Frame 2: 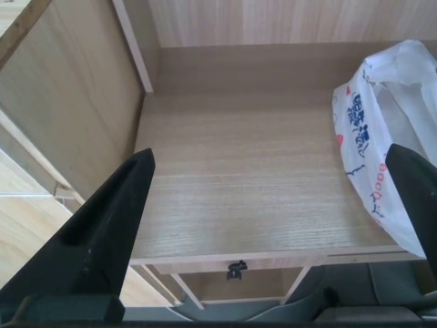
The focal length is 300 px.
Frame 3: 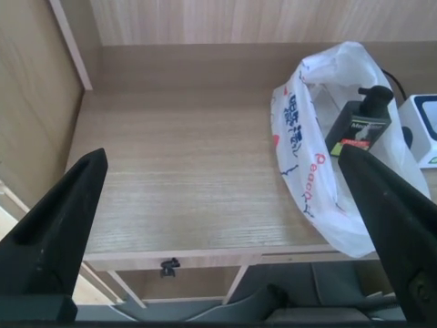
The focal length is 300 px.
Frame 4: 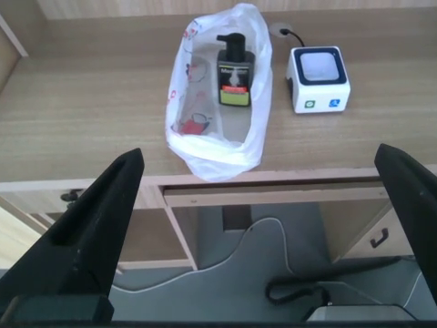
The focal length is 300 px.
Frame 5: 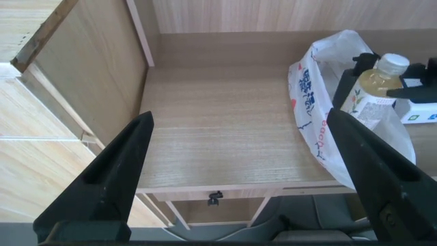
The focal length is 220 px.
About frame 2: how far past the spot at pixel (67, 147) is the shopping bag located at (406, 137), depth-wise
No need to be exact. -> The shopping bag located at (406, 137) is 14 centimeters farther back.
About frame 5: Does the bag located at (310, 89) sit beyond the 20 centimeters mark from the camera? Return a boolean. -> true
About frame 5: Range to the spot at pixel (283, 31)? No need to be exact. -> Somewhere near 69 centimeters.
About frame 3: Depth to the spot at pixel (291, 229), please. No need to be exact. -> Roughly 45 centimeters.
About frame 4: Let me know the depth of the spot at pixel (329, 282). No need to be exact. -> The depth is 106 centimeters.
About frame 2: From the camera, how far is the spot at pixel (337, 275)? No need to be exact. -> The camera is 106 centimeters from the spot at pixel (337, 275).
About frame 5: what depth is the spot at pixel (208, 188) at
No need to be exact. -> About 43 centimeters from the camera.
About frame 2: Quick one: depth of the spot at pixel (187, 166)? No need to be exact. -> It's about 50 centimeters away.
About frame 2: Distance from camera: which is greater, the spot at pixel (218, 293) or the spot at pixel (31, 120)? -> The spot at pixel (218, 293) is more distant.
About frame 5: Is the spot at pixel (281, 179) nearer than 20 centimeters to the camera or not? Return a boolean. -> false
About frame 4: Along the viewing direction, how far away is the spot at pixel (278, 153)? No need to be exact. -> That's 51 centimeters.
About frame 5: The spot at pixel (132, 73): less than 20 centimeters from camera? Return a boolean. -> false
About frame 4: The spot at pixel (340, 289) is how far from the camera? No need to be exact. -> 104 centimeters.
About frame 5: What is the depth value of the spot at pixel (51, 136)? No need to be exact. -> 34 centimeters from the camera.
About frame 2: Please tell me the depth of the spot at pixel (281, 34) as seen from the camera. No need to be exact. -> Estimated at 66 centimeters.
